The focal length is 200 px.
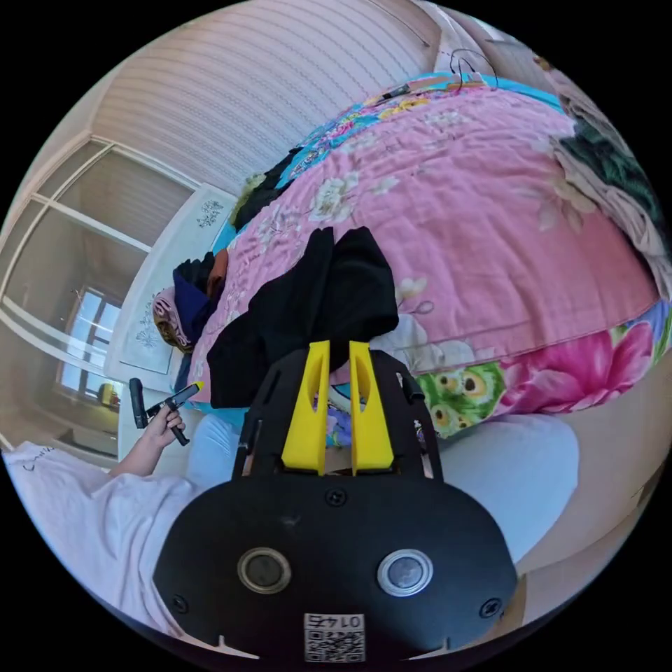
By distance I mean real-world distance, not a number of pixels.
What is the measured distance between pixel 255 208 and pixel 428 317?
100.9 cm

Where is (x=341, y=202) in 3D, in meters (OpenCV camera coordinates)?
(0.006, -0.273, 0.328)

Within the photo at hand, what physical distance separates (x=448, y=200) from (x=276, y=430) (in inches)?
10.98

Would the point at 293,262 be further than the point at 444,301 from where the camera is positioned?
Yes

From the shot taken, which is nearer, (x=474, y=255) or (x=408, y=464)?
(x=408, y=464)

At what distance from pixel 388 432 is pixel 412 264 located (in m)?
0.18

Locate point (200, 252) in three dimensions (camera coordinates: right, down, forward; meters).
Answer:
(-1.026, -0.673, 1.162)

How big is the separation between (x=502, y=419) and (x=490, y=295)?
116 mm

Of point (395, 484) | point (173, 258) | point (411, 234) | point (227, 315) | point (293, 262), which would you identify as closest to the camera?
point (395, 484)

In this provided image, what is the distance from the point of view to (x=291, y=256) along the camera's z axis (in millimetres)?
379

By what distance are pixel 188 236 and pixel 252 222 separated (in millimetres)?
887

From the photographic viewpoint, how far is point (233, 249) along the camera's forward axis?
74.8 cm

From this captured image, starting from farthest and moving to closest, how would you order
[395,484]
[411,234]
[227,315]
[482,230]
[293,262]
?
[227,315] > [293,262] > [411,234] > [482,230] > [395,484]

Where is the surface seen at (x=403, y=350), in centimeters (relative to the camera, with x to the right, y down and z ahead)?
(6.3, 0.7, 18.3)

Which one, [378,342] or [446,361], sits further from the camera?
[378,342]

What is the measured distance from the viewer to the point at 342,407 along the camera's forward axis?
236 millimetres

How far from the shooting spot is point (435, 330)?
166 mm

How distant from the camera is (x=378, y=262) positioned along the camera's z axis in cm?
21.3

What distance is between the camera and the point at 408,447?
61 millimetres

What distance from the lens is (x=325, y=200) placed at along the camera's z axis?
380 mm

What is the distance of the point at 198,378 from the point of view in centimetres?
56.7

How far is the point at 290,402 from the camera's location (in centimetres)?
7.8

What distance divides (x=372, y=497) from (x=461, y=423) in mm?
157
